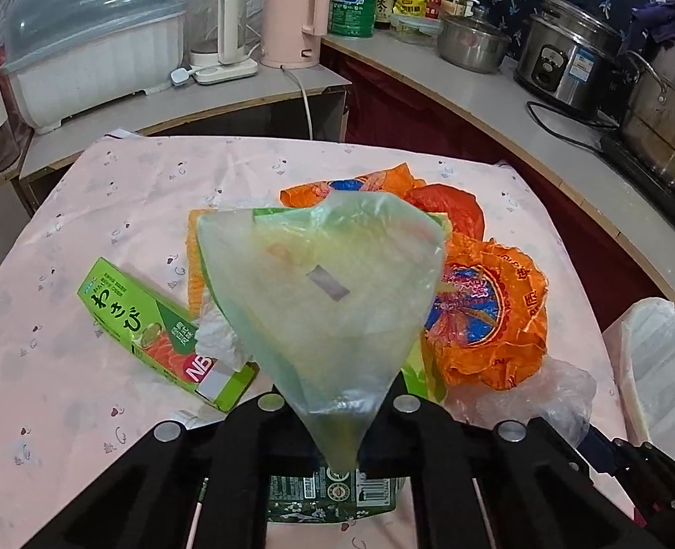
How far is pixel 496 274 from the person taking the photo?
0.735 feet

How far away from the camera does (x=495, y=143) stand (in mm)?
483

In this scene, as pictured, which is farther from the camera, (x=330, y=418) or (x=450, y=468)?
(x=330, y=418)

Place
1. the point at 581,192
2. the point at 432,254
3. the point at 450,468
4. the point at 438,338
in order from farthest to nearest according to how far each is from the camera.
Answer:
the point at 581,192 > the point at 438,338 > the point at 432,254 > the point at 450,468

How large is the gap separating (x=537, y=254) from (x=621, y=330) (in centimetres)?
13.3

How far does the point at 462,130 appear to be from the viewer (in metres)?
0.548

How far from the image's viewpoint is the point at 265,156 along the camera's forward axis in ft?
1.314

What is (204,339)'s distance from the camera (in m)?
0.183

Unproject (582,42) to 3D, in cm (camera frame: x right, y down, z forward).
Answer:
(53.2, -48.5, 45.8)

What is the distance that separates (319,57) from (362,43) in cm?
12.5

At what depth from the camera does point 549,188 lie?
429 mm

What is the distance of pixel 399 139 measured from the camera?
0.744 meters

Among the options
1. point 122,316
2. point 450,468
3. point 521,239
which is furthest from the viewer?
point 521,239

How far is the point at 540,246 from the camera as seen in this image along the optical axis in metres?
0.342

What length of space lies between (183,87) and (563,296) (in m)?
0.744

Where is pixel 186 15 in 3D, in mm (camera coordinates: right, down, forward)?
(-310, -515, 488)

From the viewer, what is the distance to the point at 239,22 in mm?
511

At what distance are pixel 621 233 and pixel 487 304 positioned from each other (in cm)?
32.2

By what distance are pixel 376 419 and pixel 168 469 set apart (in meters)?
0.052

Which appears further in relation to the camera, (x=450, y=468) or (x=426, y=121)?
(x=426, y=121)

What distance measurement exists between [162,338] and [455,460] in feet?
0.712

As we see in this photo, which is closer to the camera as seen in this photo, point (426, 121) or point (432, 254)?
point (432, 254)

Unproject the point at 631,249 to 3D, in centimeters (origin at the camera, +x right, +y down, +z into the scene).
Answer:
(40.1, -2.4, 33.6)
